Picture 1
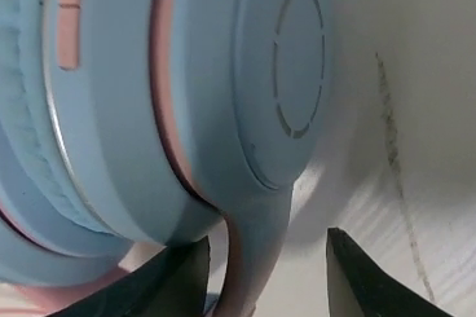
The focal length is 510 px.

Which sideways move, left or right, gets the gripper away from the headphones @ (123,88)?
right
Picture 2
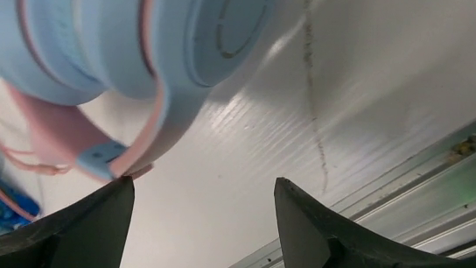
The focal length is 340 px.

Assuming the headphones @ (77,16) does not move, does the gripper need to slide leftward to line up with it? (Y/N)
Y
